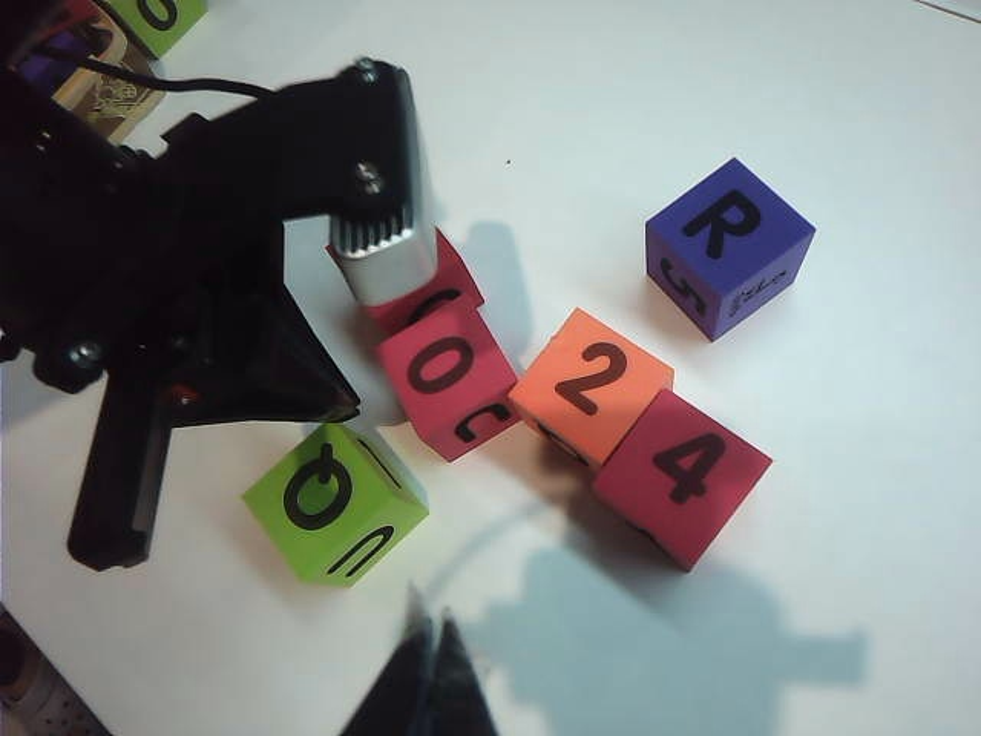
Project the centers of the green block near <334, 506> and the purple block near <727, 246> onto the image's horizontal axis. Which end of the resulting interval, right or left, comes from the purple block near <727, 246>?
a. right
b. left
a
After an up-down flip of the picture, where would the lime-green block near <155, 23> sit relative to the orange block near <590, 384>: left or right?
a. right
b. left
b
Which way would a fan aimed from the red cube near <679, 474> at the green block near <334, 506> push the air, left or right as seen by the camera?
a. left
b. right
a
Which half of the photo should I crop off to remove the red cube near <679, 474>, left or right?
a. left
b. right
b
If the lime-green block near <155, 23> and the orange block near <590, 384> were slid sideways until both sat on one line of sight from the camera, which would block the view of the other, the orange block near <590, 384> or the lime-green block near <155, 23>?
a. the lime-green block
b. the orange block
b
